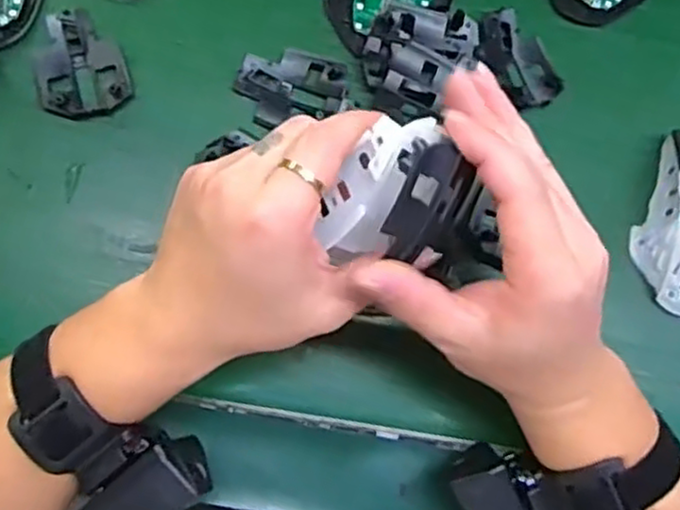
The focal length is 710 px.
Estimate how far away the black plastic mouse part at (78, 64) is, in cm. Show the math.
Opposite edges: (82, 9), (82, 119)
Physical size: about 6.6 cm
Size in pixels = 119 - 9 = 110 px
Distance = focal length * physical size / size in pixels = 710 * 6.6 / 110 = 42.6 cm
